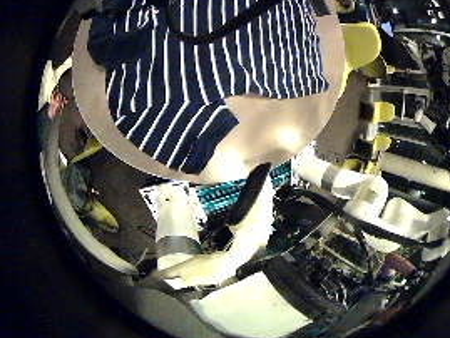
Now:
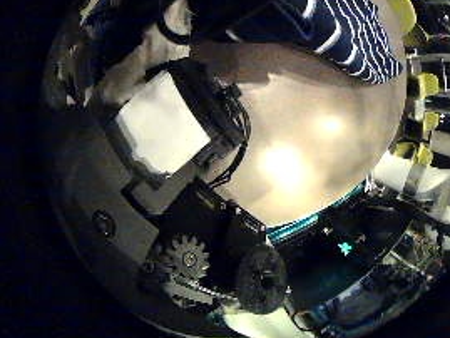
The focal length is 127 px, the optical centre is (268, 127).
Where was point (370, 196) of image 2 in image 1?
[296, 190]
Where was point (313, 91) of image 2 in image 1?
[235, 95]
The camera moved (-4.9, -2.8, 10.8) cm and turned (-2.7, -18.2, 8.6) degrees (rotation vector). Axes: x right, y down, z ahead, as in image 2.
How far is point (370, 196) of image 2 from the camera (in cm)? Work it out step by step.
In image 1: (296, 190)
Lens distortion: too large to triangulate
Estimated depth ~ 31.5 cm
